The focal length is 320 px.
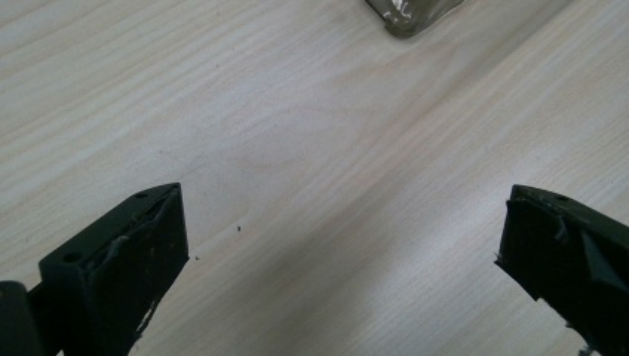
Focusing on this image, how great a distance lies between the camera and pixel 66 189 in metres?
0.14

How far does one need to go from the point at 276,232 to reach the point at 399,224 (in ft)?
0.17

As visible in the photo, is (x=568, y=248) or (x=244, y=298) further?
(x=244, y=298)

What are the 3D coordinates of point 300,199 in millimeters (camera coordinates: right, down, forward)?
(-6, 9, 140)

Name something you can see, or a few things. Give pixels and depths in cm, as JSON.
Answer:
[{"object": "bin", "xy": [408, 18], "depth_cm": 14.6}]

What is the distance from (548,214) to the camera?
0.07 metres

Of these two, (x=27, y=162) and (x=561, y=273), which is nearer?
(x=561, y=273)

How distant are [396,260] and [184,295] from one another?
8.9cm

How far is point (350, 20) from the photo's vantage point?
0.16 metres

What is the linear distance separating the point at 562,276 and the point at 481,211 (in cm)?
7.4

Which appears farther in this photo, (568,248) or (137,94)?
(137,94)

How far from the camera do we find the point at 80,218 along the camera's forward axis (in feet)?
0.44

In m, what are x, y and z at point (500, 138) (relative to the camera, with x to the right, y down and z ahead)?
(0.087, -0.019, 0.150)

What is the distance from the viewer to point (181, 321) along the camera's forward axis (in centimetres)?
12.9

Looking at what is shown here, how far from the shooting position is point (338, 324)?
0.432ft

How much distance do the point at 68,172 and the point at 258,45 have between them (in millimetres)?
101

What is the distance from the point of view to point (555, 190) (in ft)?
0.48

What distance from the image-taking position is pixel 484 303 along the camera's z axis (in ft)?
0.45
